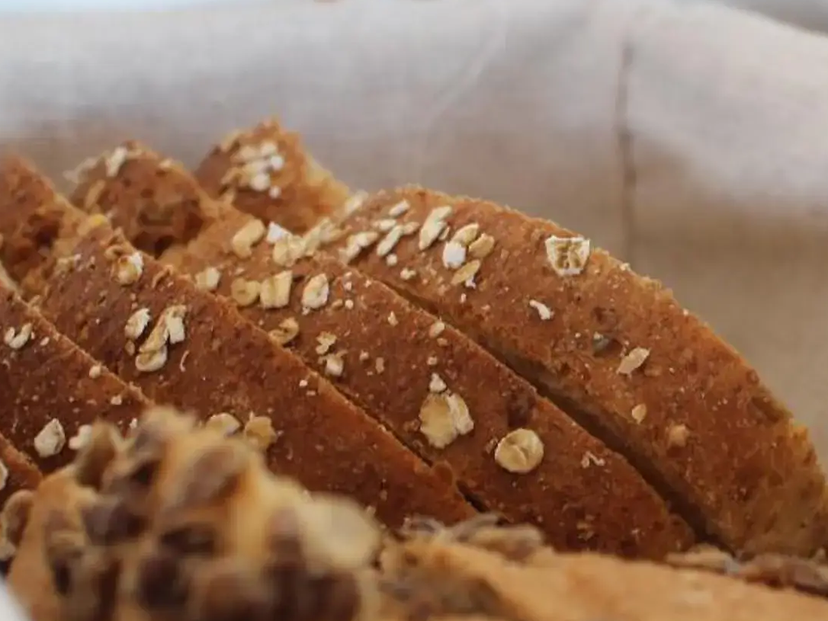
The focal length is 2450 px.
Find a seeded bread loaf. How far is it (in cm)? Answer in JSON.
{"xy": [391, 363], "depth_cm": 41.4}
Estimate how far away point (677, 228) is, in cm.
57.8
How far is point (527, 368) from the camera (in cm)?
41.9
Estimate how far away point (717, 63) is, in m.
0.56
